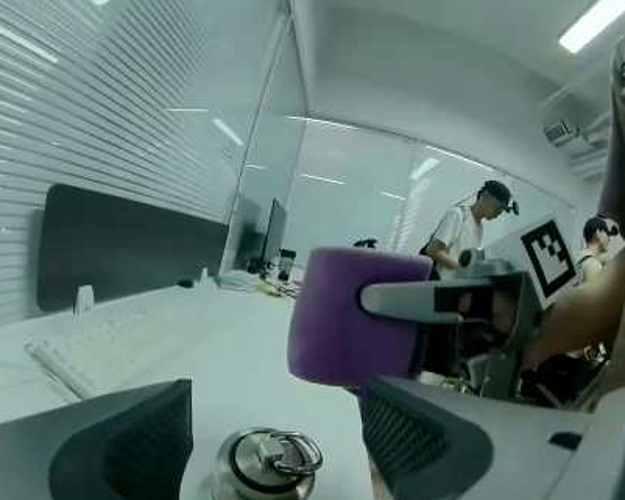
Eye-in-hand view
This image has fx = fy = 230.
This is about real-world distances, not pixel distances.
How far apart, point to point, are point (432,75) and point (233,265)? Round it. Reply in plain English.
Just about 3.02 meters.

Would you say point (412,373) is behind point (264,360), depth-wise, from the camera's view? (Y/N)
N

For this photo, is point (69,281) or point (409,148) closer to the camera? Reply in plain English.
Point (69,281) is nearer the lens.

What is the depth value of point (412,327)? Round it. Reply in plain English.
Depth: 0.18 meters.

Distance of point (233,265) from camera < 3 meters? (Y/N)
Y

